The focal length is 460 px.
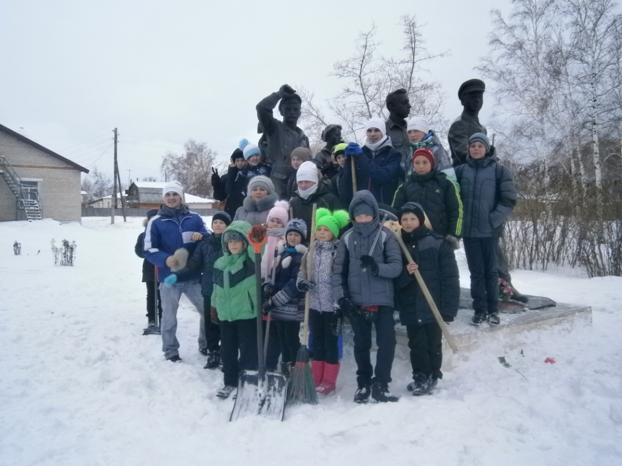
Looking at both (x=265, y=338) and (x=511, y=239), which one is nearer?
(x=265, y=338)

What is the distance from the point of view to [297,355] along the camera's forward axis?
3.92 m

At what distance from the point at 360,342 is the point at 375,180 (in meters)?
1.65

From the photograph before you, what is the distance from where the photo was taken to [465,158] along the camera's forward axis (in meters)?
4.90

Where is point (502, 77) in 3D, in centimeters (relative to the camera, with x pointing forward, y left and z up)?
(1889, -795, 646)

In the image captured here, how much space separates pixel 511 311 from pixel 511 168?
7301 mm

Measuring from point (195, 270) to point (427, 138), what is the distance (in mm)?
2803

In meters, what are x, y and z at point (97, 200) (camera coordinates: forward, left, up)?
(67.56, 31.68, 4.82)

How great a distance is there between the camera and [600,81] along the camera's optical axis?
1628 centimetres

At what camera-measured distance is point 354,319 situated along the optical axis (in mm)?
3842

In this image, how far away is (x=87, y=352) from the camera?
16.9ft

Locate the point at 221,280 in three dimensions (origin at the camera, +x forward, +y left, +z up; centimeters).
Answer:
(420, 83, -44)

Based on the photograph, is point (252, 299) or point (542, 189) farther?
point (542, 189)

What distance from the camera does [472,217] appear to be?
14.8 feet

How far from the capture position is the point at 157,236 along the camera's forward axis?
4938 millimetres

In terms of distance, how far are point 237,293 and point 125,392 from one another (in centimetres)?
137

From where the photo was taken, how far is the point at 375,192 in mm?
4824

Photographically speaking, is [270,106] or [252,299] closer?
[252,299]

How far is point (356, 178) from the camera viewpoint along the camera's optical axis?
471 cm

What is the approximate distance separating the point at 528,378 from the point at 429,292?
1.21m

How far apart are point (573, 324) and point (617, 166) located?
1560 centimetres

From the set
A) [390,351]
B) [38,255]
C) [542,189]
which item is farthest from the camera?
[38,255]

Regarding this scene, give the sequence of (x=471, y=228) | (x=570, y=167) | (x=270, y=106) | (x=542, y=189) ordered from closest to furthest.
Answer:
(x=471, y=228), (x=270, y=106), (x=542, y=189), (x=570, y=167)
